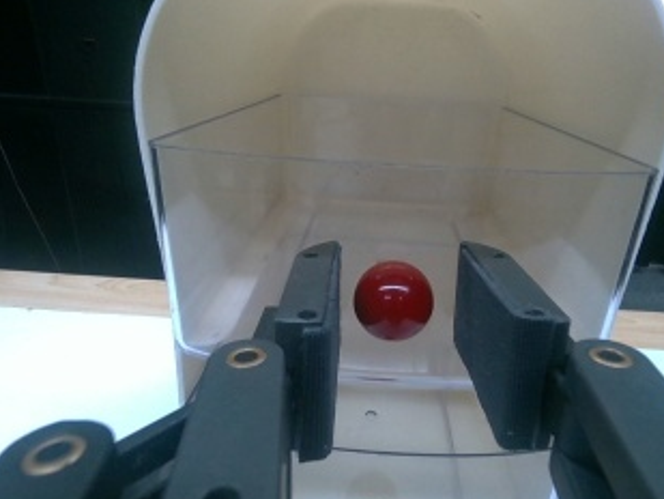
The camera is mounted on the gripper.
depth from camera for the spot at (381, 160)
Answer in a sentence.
The camera is separated from the spot at (381, 160) by 25 centimetres.
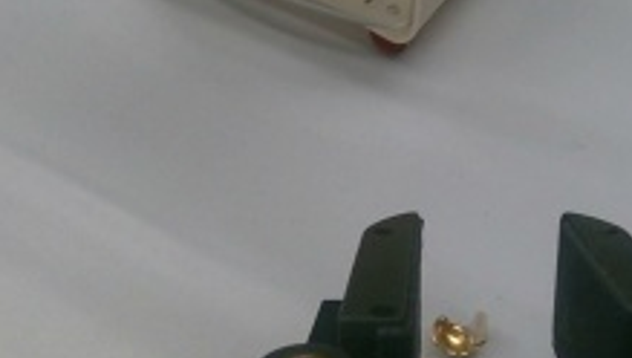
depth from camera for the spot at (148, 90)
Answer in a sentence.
The camera is separated from the spot at (148, 90) by 24 centimetres.
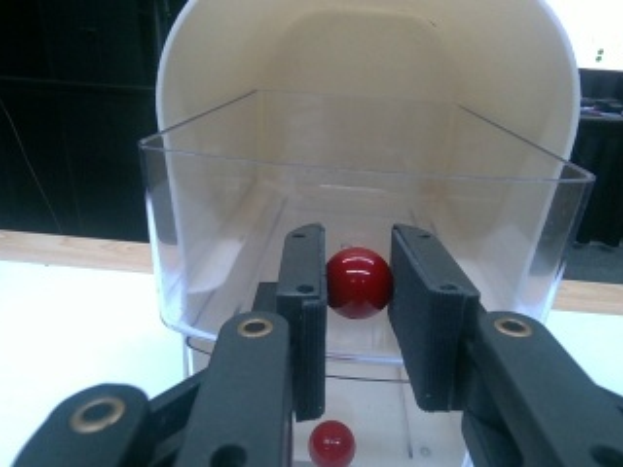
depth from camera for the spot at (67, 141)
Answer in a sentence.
The camera is separated from the spot at (67, 141) by 126 centimetres.
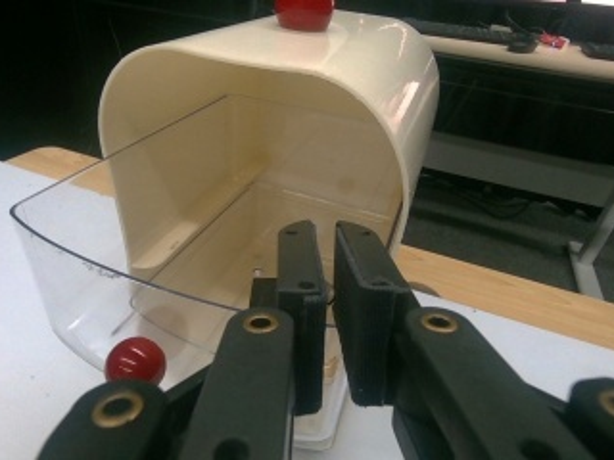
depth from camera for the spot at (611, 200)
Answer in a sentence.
The camera is separated from the spot at (611, 200) by 145 centimetres.
